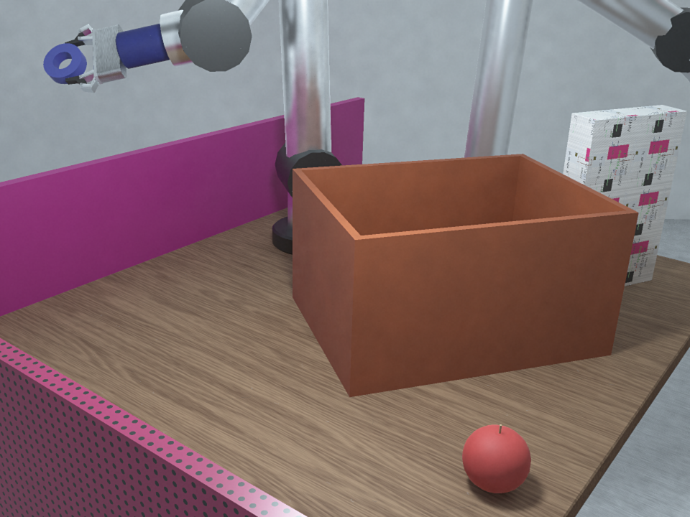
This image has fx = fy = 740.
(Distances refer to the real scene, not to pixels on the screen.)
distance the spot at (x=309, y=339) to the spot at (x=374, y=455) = 0.28 m.
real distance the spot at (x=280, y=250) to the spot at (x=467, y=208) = 0.37 m.
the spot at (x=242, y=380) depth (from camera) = 0.99 m.
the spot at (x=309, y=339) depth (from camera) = 1.10 m.
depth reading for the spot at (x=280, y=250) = 1.40 m.
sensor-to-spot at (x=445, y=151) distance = 3.72 m.
